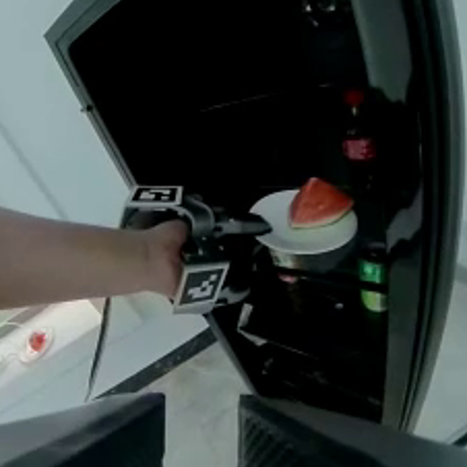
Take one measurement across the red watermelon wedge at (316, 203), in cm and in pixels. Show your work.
Real size ≈ 8.3 cm
Opposite edges: (292, 203), (352, 203)
Size in the image = 352 − 292 = 60 px
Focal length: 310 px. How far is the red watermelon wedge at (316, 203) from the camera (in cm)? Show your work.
Distance from the camera = focal length × real size ÷ size in the image = 310 × 8.3 ÷ 60 = 42.9 cm
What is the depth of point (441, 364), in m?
0.777
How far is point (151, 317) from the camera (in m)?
1.030
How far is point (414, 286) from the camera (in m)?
0.190
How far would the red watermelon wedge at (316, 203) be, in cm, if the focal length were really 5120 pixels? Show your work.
Distance from the camera = focal length × real size ÷ size in the image = 5120 × 8.3 ÷ 60 = 708.3 cm
